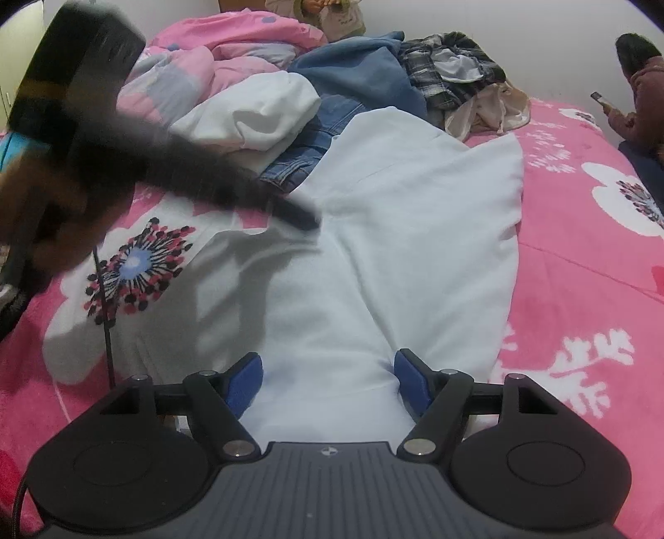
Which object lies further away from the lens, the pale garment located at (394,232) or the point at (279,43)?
The point at (279,43).

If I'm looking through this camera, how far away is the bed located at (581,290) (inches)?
About 6.0 inches.

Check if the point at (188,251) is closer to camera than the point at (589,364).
No.

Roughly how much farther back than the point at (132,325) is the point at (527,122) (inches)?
About 10.2 inches.

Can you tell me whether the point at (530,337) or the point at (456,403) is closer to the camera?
The point at (456,403).

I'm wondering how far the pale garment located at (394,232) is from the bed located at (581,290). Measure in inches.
About 5.2 inches.

